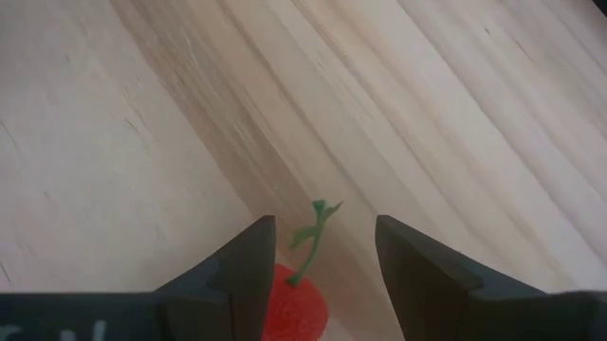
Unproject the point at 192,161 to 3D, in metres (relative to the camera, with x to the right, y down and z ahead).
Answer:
(-0.053, -0.005, 0.149)

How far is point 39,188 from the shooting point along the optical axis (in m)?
0.136

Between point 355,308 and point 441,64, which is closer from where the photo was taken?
point 355,308

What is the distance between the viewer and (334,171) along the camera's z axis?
159 millimetres

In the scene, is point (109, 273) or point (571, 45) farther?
point (571, 45)

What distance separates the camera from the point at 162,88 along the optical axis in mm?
154

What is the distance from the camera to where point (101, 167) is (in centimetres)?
14.2

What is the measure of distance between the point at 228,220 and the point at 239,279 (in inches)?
3.32

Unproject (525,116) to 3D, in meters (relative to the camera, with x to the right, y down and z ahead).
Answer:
(0.137, -0.034, 0.185)

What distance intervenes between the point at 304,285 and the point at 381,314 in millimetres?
40

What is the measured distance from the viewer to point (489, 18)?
198mm

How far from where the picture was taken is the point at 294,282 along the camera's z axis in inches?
5.54

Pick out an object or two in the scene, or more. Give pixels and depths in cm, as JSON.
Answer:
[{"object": "small red fruit", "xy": [291, 302], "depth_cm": 13.6}]

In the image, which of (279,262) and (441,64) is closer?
(279,262)

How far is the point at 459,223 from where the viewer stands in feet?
0.536

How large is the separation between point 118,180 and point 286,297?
9.4 centimetres

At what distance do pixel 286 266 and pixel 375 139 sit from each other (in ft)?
0.264

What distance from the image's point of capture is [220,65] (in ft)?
0.529
